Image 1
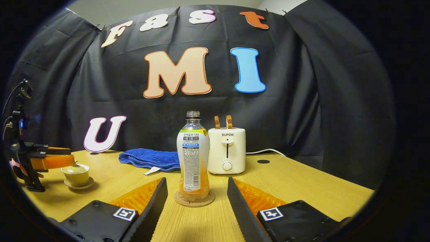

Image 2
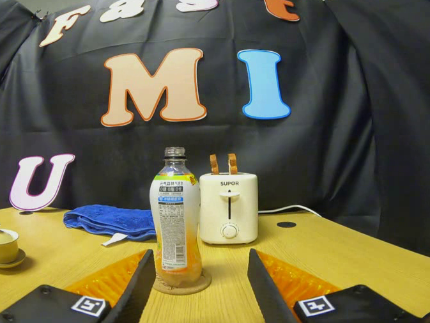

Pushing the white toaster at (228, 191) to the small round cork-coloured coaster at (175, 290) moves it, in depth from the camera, closer
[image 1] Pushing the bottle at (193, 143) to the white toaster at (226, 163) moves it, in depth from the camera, farther
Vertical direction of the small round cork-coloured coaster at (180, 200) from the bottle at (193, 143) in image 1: down
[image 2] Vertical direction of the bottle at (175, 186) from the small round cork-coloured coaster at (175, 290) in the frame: up
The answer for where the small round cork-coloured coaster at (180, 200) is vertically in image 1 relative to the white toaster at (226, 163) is down.
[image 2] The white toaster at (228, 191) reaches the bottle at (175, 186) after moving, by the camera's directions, 8.1 centimeters left, 3.2 centimeters up and 17.8 centimeters back.
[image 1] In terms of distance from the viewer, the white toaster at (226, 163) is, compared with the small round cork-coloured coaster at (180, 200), farther.
